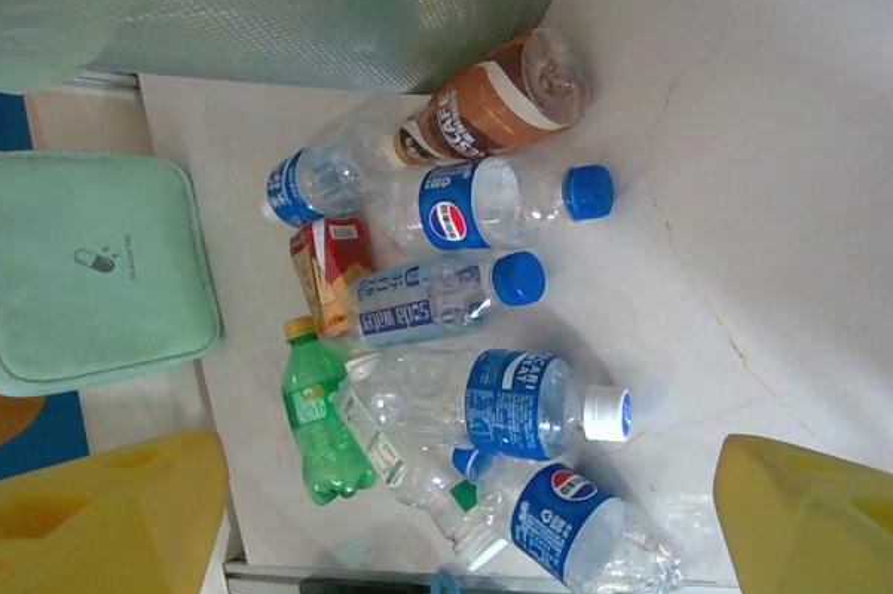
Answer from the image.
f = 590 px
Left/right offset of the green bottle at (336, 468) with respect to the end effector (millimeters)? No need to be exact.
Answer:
110 to the left
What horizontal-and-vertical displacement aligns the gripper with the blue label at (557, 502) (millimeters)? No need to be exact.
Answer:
51 to the right, 203 down
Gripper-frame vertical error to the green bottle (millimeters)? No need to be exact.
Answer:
306 down
